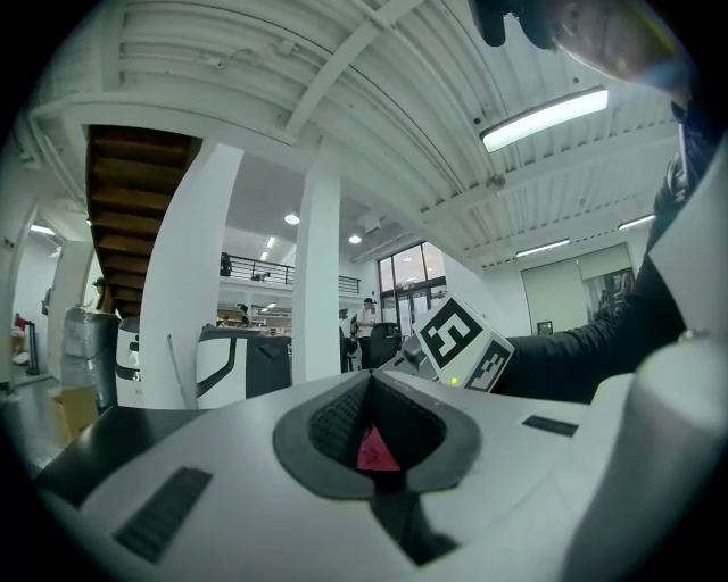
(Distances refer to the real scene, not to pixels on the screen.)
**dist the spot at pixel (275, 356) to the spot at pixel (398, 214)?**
199.2 cm

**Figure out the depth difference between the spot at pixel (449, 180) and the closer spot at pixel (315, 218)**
69.5 cm

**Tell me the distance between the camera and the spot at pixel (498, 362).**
12.4 cm

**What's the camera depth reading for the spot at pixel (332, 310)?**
101.5 cm

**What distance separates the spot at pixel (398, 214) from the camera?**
204.0 cm

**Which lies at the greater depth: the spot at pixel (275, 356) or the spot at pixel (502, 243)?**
the spot at pixel (502, 243)

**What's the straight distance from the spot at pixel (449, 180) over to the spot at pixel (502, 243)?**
237.2 cm

